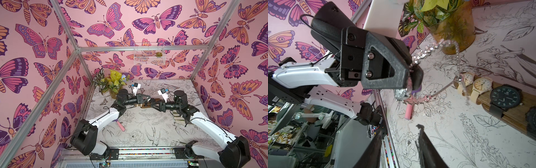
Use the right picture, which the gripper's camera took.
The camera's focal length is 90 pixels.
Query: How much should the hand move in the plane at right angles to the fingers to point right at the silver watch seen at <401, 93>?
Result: Right: 0.001 metres; up: 0.043 metres
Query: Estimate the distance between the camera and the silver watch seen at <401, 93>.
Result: 0.083 metres
